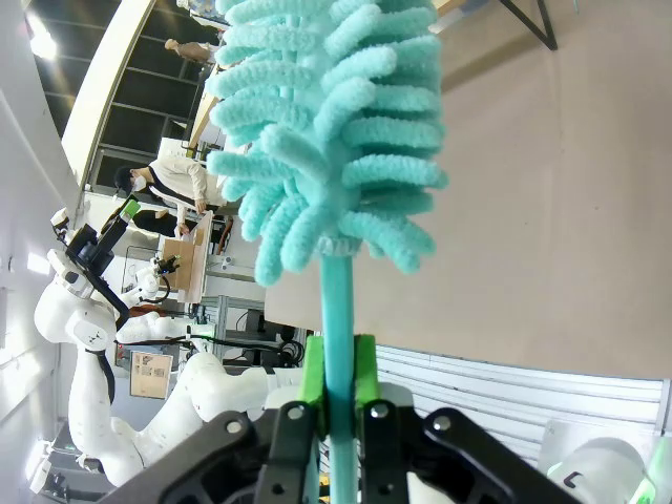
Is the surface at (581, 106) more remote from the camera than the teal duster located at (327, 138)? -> Yes
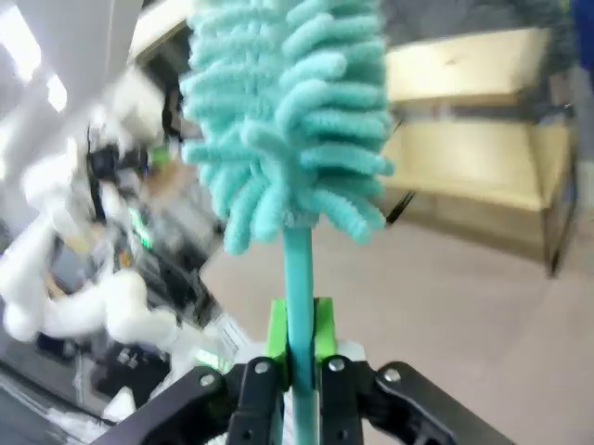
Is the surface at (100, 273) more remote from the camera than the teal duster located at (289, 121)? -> Yes
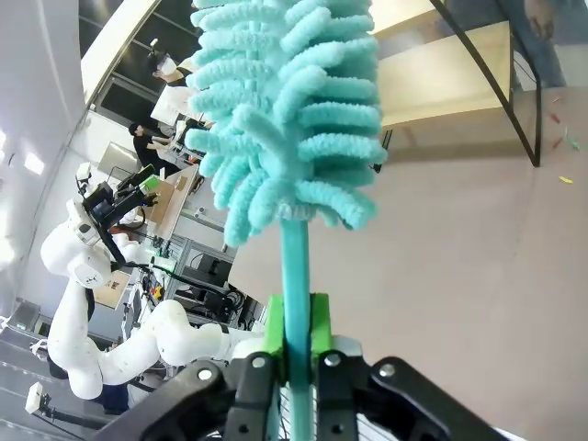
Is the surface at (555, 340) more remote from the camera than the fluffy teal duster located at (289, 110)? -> Yes
